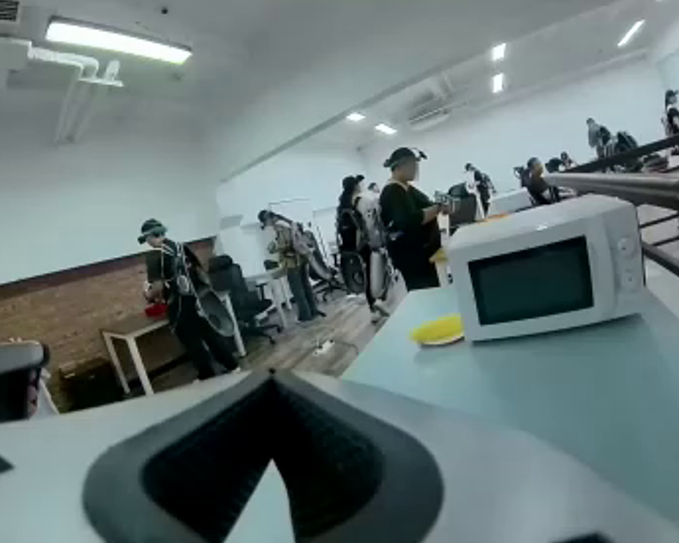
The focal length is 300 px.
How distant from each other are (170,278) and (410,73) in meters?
2.69

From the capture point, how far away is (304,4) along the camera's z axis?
7.432ft

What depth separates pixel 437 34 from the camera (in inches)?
78.11

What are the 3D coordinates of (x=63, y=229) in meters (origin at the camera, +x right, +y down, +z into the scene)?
(-2.555, -0.306, 2.028)

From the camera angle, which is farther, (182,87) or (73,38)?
(182,87)

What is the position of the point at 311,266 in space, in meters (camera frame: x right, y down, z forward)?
(-0.351, -0.058, 3.837)

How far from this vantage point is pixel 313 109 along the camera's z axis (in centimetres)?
265.8

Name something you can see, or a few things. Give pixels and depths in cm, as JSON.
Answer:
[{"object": "cob", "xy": [441, 329], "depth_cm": 82.9}]

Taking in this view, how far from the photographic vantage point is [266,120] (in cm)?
293.1

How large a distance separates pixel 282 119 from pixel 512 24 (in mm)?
2324

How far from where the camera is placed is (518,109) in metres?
5.31

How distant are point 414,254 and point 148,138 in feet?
10.55

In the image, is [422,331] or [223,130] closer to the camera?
[422,331]

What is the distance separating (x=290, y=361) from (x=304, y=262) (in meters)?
1.33

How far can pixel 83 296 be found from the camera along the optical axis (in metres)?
2.23

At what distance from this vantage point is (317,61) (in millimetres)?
2470

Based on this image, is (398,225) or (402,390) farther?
(398,225)

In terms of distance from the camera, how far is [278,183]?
15.668ft
